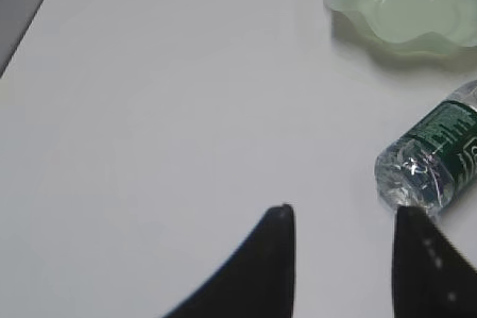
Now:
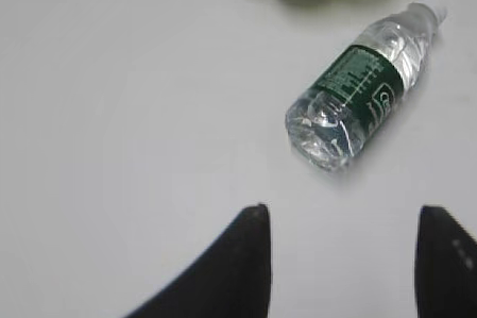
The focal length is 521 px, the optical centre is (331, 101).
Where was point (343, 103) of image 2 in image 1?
[433, 151]
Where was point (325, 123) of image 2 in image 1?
[415, 169]
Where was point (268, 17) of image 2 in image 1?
[363, 77]
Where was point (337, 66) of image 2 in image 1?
[428, 118]
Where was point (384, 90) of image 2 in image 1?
[475, 144]
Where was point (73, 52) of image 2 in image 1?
[189, 96]
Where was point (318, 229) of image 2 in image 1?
hidden
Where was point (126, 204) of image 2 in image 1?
[219, 233]
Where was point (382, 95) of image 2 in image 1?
[474, 148]
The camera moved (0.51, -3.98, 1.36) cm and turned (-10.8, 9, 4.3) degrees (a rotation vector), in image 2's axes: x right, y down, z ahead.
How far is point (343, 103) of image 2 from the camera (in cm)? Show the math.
Same point in image 1: (433, 151)
Lens distortion: small
With the camera's turn undone = (433, 151) rotated by (10.8, -9, -4.3) degrees = (350, 48)
Parallax in y = 48 - 103 = -55 px
Pixels from centre = 48 - 101 = -53 px
Depth = (focal length * move down - pixels from centre * move ahead) / parallax = (521 * (-3.98) - (-53) * 1.36) / (-55) = (-2073.58 - (-72.08)) / (-55) = -2001.5 / (-55) = 36.4 cm
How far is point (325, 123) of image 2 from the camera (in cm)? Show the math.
Same point in image 1: (415, 169)
Lens distortion: small
With the camera's turn undone = (415, 169) rotated by (10.8, -9, -4.3) degrees = (333, 67)
Parallax in y = 67 - 123 = -56 px
Pixels from centre = 67 - 101 = -34 px
Depth = (focal length * move down - pixels from centre * move ahead) / parallax = (521 * (-3.98) - (-34) * 1.36) / (-56) = (-2073.58 - (-46.24)) / (-56) = -2027.34 / (-56) = 36.2 cm
